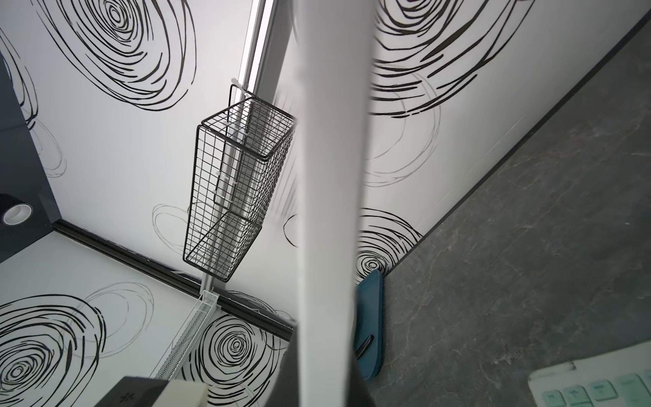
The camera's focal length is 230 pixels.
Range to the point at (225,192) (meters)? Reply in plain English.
From where the picture was taken, the point at (225,192) is about 0.500 m away.
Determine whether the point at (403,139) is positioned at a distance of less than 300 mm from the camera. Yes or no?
no
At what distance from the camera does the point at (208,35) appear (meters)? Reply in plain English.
The camera sees the point at (208,35) at a depth of 0.375 m.
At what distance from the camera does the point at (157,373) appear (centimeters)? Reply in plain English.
The point at (157,373) has a depth from the camera of 59.1 cm.
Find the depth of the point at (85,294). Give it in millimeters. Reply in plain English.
The distance from the camera to the point at (85,294) is 670 mm.
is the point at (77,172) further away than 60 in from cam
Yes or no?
no
